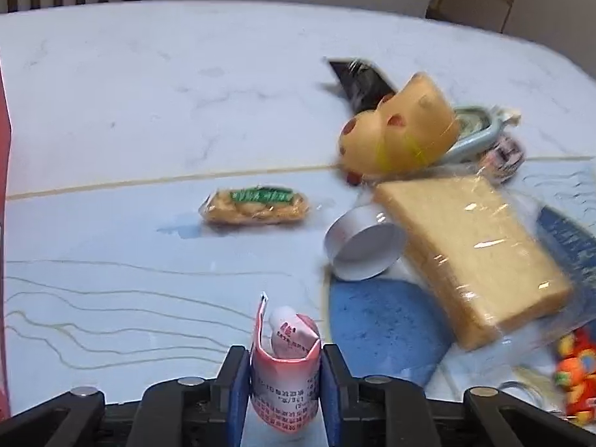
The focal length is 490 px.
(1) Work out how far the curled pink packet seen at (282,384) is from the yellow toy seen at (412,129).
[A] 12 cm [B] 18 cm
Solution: B
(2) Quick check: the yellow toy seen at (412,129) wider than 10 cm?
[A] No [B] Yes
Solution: A
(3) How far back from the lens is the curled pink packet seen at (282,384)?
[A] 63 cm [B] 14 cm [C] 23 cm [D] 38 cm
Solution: B
